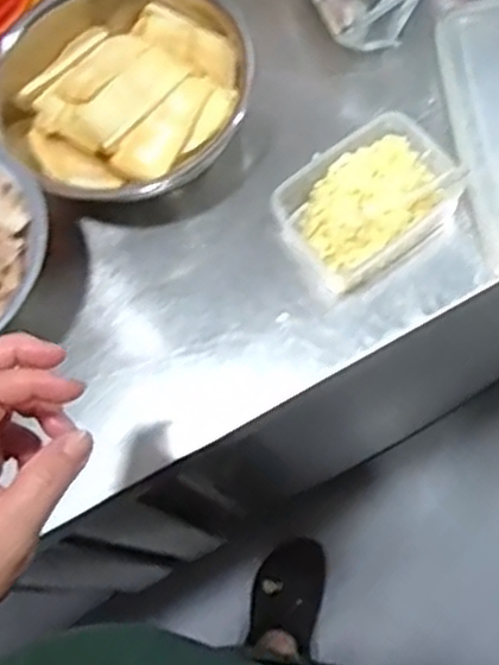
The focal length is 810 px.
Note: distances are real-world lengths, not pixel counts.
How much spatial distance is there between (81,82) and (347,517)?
92.5cm

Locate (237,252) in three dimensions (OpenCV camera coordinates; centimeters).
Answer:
(-1.0, -6.8, 67.7)

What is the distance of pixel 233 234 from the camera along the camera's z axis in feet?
2.238

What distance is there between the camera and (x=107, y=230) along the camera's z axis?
27.31 inches

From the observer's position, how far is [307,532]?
129.6cm

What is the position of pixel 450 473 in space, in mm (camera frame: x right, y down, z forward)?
(343, 236, 1385)

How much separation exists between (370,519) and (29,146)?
0.916m

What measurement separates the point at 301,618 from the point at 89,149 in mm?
845

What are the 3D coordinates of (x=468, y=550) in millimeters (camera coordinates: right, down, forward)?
(360, 351, 1346)

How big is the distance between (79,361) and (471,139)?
370mm

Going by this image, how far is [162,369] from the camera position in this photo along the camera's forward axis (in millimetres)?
652

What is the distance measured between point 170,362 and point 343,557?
81.4 centimetres

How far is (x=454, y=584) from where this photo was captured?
1.333 meters

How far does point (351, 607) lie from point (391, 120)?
3.020 feet

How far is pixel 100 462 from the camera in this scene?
629 millimetres

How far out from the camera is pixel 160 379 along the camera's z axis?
2.131ft

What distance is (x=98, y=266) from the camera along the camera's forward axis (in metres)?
0.683

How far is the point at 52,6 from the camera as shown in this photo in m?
0.685
